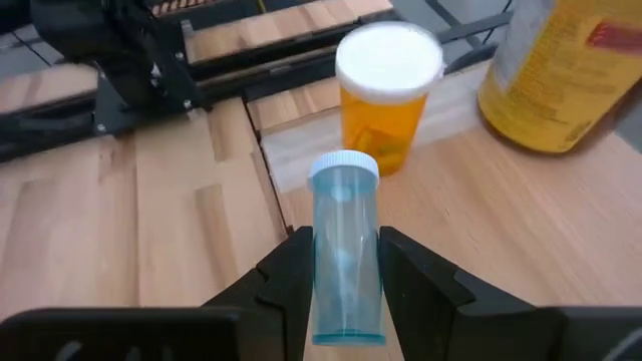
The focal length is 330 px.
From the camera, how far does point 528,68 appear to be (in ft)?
0.49

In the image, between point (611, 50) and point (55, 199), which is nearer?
point (611, 50)

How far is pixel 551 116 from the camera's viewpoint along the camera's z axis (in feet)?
0.51

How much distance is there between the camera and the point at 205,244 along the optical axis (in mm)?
327

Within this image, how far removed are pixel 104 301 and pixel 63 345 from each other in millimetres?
332

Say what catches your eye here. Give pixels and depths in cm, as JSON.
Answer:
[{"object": "teal vial", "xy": [344, 255], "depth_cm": 10.2}, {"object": "orange vial", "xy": [386, 95], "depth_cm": 12.7}, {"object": "big yellow bottle", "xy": [567, 69], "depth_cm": 13.7}]

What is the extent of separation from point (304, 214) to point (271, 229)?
0.17 metres

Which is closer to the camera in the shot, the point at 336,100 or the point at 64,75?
the point at 336,100

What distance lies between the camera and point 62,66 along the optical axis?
509 millimetres

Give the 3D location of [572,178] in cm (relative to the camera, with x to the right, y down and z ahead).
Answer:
(13.5, -0.2, 17.3)

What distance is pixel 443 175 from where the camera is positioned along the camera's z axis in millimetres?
179

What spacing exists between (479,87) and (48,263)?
16.50 inches

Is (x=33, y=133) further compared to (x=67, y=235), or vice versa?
(x=33, y=133)

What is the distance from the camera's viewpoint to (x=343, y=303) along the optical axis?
0.314ft

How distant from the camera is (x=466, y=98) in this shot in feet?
0.68

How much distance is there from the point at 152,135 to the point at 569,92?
422 millimetres

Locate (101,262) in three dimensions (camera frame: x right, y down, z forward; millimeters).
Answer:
(-220, 80, 323)

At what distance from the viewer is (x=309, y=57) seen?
0.45m
